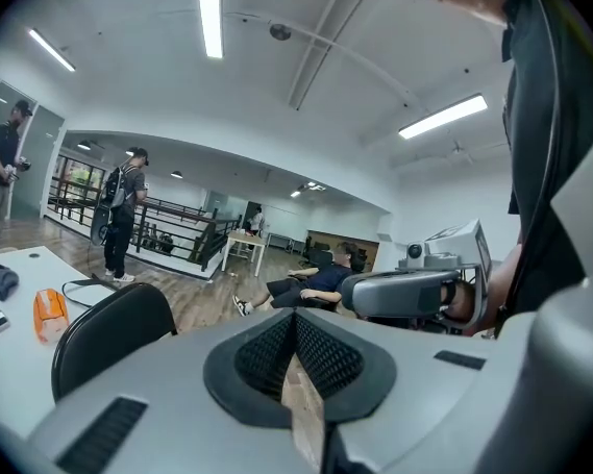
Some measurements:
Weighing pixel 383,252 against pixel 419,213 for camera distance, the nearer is pixel 419,213.
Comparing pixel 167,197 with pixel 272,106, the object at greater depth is pixel 167,197.
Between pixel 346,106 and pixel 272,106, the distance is 1.3 meters.
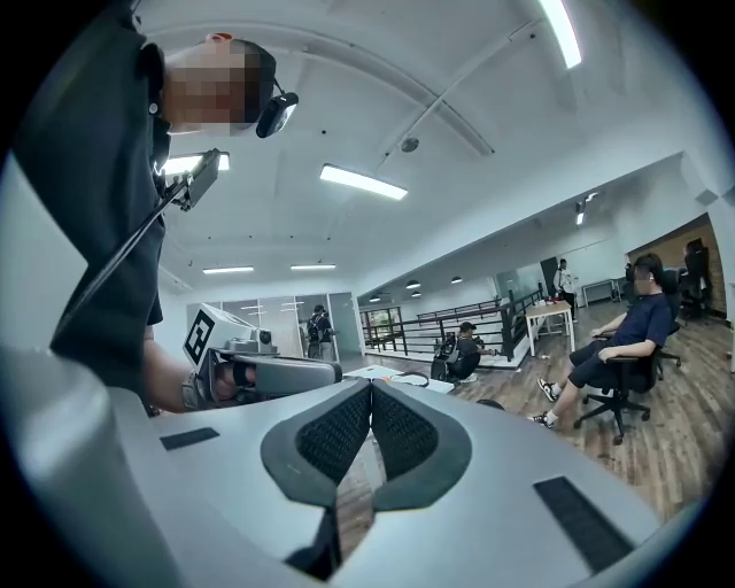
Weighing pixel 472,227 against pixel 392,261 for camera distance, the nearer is pixel 472,227.
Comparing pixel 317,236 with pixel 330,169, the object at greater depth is pixel 317,236.
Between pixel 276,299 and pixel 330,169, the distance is 4.1 meters.
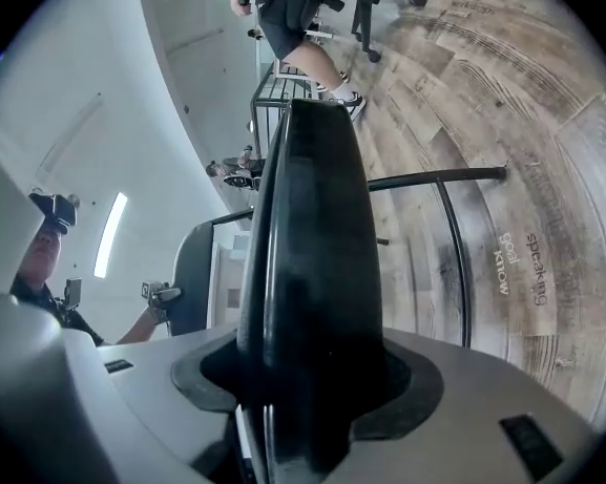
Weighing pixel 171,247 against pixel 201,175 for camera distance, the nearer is pixel 201,175.
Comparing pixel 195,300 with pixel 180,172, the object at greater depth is pixel 180,172.
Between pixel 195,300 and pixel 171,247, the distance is 4.6 meters.
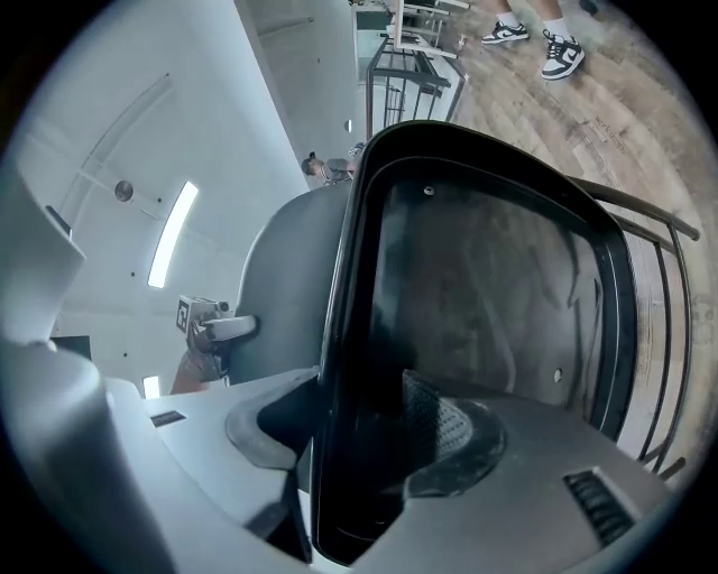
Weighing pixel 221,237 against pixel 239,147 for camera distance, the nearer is pixel 239,147.
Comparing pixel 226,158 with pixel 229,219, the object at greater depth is pixel 229,219.
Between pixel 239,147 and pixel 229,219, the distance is 1.4 meters.
